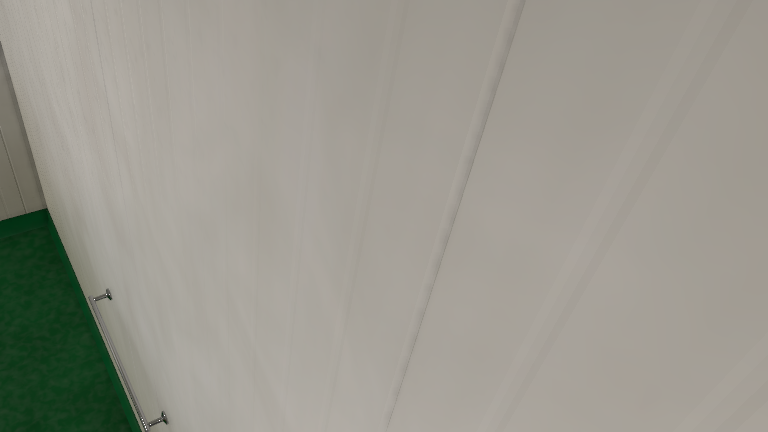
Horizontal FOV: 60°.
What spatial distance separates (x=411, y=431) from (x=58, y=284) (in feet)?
12.268

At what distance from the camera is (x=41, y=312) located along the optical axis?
12.155 feet

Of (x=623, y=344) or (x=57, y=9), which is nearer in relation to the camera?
(x=623, y=344)

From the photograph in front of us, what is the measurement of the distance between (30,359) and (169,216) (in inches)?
109.58

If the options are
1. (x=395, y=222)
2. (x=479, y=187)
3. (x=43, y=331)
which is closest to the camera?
(x=479, y=187)

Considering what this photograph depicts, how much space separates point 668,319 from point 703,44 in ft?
0.446

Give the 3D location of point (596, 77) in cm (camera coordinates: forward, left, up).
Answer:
(32.8, -10.4, 6.8)

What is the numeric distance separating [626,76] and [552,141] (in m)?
0.062

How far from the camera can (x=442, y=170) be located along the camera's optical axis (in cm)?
46.1

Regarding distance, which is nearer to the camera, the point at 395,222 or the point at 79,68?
the point at 395,222

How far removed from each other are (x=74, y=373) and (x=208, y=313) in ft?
8.818

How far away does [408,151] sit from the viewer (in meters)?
0.490

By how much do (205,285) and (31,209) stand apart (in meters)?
3.396

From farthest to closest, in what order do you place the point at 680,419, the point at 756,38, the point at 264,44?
1. the point at 264,44
2. the point at 680,419
3. the point at 756,38

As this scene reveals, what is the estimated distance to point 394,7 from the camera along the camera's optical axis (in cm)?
45.2

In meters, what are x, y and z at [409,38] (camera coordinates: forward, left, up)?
(0.447, -0.017, 0.118)

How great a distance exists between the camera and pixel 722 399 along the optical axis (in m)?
0.323

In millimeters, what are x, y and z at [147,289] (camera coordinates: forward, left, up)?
(1732, 611, -190)

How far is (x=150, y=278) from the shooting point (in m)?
1.638

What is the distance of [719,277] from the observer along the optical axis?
30.4 cm

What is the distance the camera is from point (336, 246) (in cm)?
64.9

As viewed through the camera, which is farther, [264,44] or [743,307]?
[264,44]

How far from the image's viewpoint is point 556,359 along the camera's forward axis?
0.419 m
